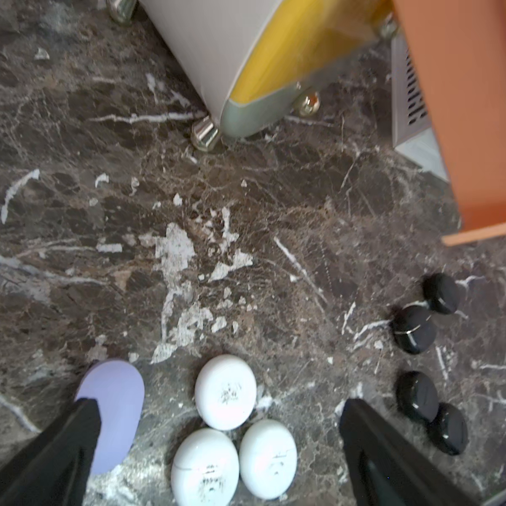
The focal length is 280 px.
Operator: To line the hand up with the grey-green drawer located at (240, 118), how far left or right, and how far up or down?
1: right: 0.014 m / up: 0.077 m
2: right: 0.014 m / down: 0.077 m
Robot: 1
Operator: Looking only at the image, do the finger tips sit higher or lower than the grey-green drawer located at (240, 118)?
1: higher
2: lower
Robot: 2
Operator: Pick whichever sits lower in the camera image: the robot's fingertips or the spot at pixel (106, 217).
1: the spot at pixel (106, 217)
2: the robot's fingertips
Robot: 2
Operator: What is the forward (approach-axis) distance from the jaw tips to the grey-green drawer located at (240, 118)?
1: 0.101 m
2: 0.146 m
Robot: 2
